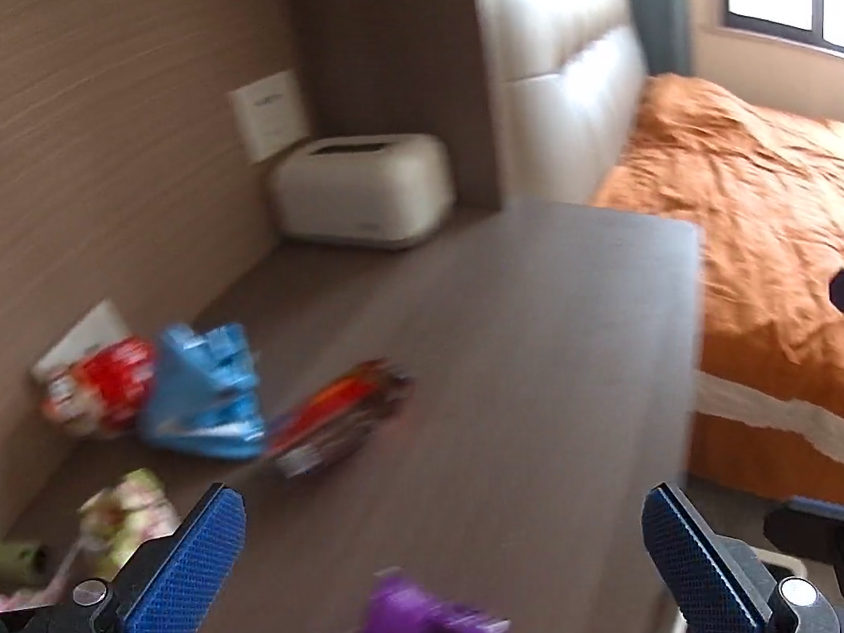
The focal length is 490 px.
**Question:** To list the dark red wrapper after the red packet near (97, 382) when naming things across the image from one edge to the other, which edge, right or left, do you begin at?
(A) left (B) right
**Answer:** (A)

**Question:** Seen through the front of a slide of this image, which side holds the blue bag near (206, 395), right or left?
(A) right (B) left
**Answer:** (B)

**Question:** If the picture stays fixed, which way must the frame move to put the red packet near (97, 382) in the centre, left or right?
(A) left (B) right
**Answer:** (A)

